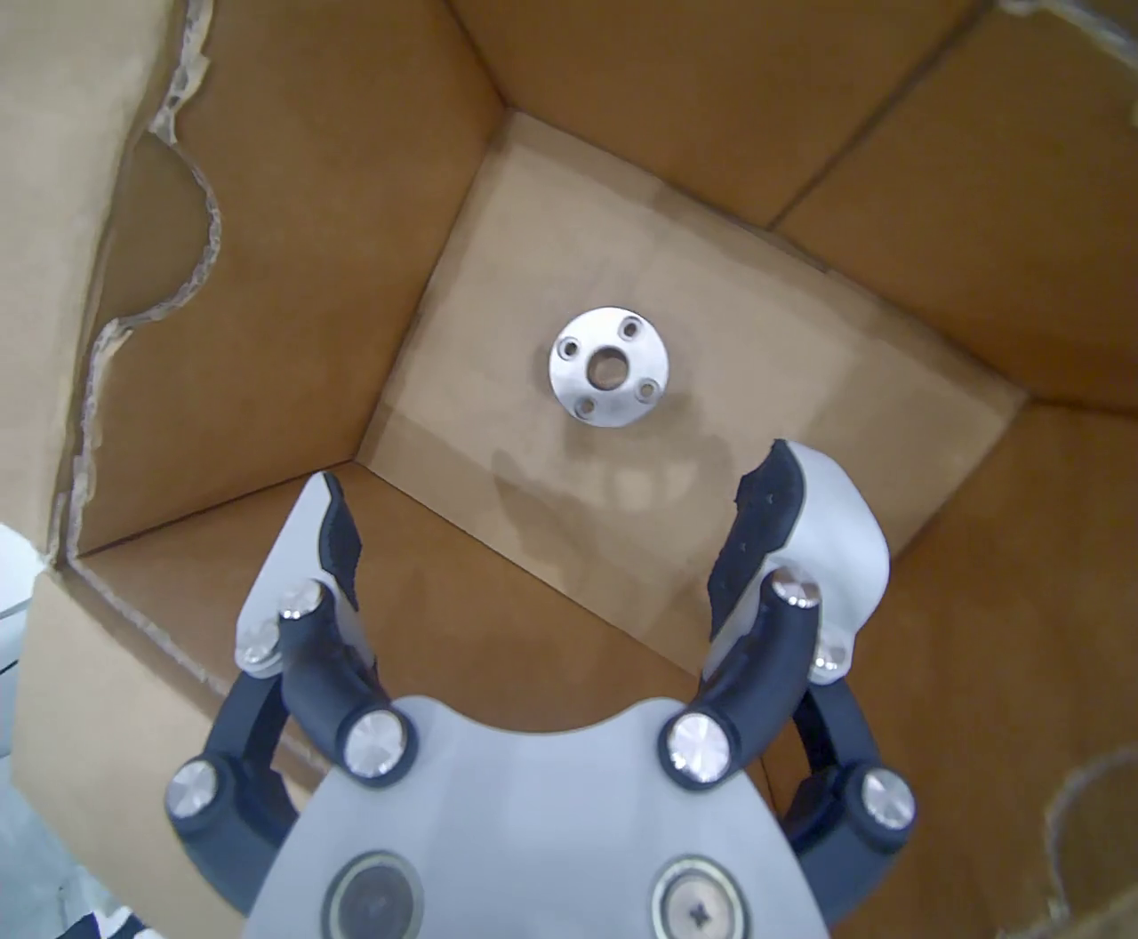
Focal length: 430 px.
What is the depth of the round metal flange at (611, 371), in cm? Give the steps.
Actual size ≈ 5.8 cm
Endpoints: (574, 319), (643, 415)
Apparent size = sqrt((643 - 574)^2 + (415 - 319)^2) = 118 px
Depth = focal length * actual size / apparent size = 430 * 5.8 / 118 = 21.1 cm
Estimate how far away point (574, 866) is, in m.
0.046
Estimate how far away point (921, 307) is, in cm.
16.4
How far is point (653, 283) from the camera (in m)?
0.210
